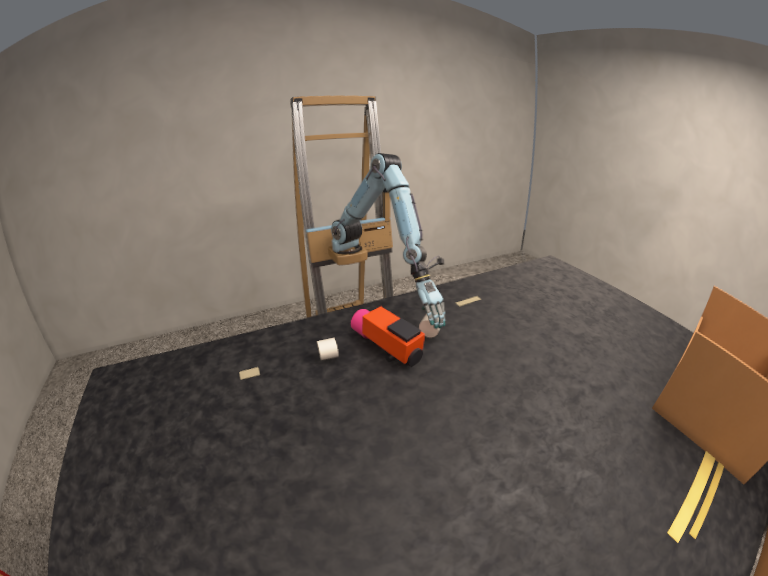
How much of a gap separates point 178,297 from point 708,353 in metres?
3.323

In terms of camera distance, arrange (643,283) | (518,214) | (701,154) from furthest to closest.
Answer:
1. (518,214)
2. (643,283)
3. (701,154)

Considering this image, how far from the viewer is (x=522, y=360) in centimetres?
100.1

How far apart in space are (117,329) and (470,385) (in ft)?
9.966

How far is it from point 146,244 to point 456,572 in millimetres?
2820

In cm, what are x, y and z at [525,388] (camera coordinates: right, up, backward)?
(45.5, -32.3, -88.1)

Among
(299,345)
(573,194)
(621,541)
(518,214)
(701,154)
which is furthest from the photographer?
(518,214)

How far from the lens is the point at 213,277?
2.424 meters

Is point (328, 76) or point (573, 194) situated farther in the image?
point (573, 194)

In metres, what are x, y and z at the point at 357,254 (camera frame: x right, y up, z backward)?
(-0.128, 0.162, -1.473)

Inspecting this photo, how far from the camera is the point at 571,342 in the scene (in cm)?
107.0

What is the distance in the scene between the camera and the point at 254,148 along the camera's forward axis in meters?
2.142

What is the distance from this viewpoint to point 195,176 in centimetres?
201.1

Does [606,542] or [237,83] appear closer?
[606,542]

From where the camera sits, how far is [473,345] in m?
1.091

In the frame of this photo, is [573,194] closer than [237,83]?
No

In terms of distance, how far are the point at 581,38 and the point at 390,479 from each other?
169.75 inches

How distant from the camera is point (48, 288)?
1.598 meters

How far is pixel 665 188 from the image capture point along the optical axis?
79.68 inches

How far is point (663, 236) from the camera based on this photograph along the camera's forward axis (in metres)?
2.176

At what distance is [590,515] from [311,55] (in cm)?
307.4

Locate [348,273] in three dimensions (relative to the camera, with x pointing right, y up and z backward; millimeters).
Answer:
(-353, 144, -3039)

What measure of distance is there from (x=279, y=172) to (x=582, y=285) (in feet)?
7.734
